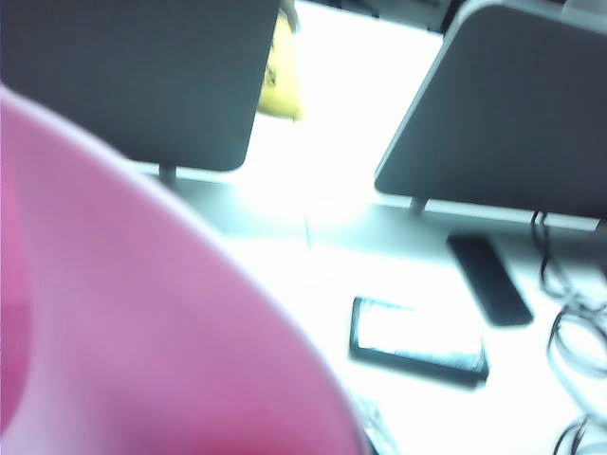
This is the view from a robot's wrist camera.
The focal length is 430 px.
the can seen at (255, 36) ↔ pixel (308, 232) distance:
not in this picture
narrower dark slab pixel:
(488, 279)
